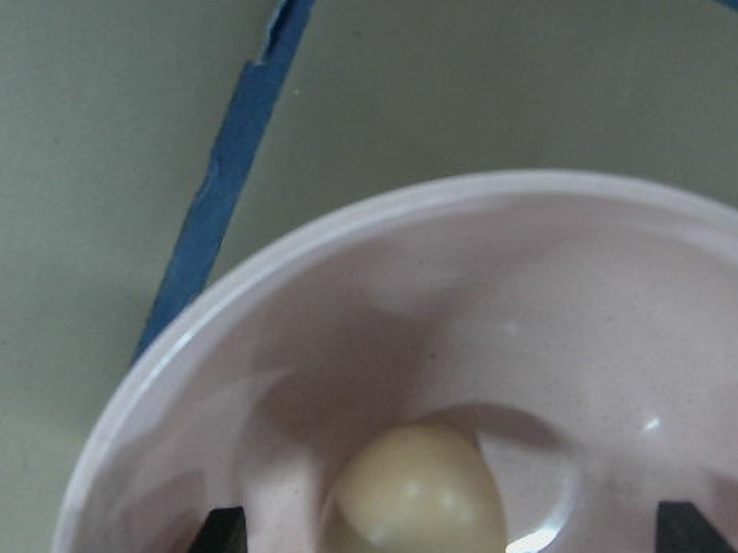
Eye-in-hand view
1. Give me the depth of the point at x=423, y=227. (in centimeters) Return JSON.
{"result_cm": 15.5}
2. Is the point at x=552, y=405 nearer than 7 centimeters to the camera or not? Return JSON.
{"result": false}
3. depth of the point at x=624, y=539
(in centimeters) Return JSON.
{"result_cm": 16.6}
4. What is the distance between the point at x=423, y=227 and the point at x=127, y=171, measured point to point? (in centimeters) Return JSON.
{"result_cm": 7.2}
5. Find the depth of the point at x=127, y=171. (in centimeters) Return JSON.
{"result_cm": 16.2}
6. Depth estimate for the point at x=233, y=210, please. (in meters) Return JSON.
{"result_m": 0.164}
